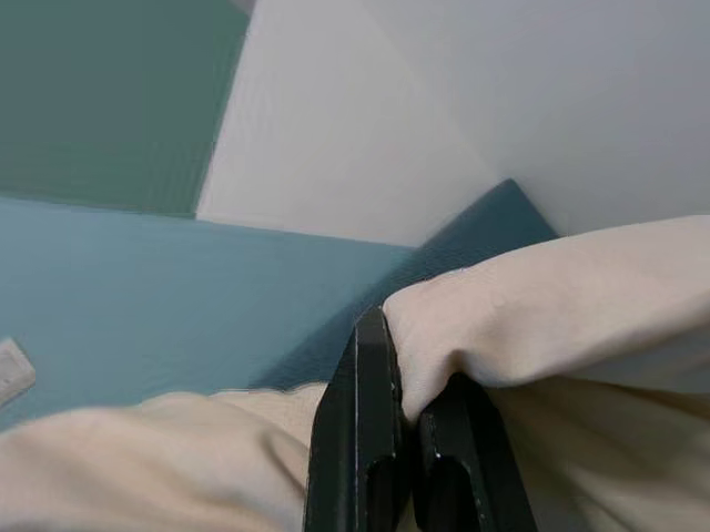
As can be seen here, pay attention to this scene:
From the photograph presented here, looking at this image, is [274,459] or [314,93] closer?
[274,459]

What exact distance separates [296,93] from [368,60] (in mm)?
146

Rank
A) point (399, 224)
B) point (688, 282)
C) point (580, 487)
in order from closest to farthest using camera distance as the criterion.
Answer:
point (688, 282)
point (580, 487)
point (399, 224)

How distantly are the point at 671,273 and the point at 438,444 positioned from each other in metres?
0.042

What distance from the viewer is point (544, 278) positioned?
0.241 ft

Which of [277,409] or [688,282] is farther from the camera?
[277,409]

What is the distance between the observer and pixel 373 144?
84.0 centimetres

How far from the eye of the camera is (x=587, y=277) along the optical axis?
71mm

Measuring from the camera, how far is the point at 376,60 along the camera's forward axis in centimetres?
82.6

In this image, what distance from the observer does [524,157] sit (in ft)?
2.656

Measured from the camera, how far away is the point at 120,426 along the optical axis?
0.357 ft

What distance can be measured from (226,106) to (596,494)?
861 millimetres

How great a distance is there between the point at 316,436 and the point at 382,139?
32.01 inches

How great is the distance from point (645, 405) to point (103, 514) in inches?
4.19

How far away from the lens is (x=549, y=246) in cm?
8.3

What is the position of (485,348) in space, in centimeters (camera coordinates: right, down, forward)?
(2.0, 1.4, 7.0)

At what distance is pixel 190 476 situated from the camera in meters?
0.091

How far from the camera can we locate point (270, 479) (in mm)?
85

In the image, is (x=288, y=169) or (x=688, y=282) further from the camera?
(x=288, y=169)

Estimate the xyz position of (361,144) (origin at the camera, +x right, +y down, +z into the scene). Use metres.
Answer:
(0.011, -0.217, 0.838)

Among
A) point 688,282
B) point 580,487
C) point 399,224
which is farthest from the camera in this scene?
point 399,224

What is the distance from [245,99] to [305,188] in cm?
19.7

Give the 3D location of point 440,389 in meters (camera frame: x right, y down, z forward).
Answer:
(0.014, 0.021, 0.072)
